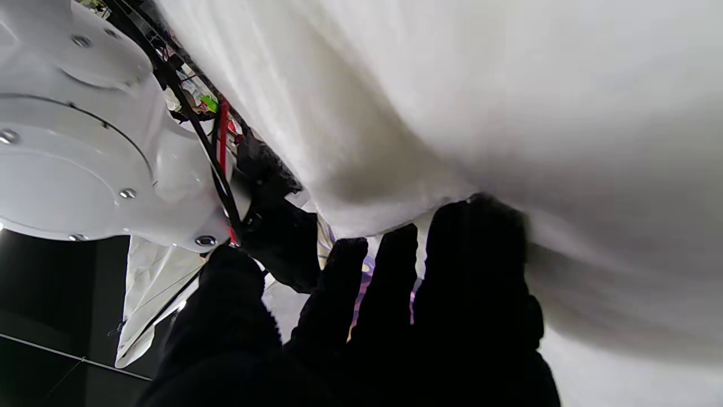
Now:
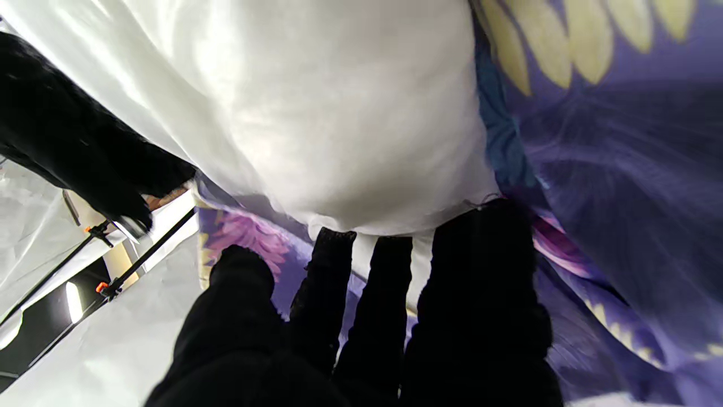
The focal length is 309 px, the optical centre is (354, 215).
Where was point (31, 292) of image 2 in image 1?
[161, 311]
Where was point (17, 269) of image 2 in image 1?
[151, 288]
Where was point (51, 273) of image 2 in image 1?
[177, 293]
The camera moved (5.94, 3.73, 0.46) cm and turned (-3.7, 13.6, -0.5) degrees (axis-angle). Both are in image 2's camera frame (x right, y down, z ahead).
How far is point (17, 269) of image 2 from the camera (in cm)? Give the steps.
Same point in image 1: (151, 288)
Lens distortion: too large to triangulate
Depth by eye ≈ 122.2 cm
